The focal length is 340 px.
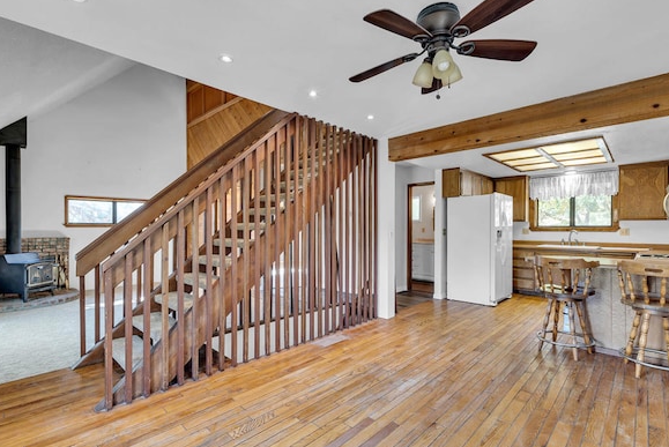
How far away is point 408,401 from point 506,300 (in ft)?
12.6

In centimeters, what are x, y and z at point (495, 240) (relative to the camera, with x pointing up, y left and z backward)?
(-27, -243, -510)

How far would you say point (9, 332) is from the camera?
4.04 metres

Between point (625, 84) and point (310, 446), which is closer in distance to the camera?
point (310, 446)

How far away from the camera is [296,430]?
1.97 metres

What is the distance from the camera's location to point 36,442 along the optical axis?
72.9 inches

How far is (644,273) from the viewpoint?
2.65m

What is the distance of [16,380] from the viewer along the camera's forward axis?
2.64 metres

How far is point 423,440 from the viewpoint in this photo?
1875mm

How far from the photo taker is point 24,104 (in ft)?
15.9

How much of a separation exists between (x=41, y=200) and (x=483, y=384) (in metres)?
7.84

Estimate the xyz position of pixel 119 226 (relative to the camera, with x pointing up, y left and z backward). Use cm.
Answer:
(-3, 181, -285)

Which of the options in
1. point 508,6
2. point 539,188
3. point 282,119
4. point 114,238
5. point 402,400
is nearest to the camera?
point 508,6

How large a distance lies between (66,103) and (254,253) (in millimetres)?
6317

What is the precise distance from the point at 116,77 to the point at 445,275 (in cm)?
785

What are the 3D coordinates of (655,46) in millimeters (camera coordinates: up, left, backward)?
(1201, -2187, -2323)

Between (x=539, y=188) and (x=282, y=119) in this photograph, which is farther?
(x=539, y=188)

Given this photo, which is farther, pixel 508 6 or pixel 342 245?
pixel 342 245

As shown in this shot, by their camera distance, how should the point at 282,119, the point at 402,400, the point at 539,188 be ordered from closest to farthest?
the point at 402,400, the point at 282,119, the point at 539,188

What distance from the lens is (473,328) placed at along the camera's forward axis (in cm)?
395

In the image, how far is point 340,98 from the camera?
322 centimetres

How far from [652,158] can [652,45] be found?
3.42 m

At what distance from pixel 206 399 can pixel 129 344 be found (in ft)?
2.12
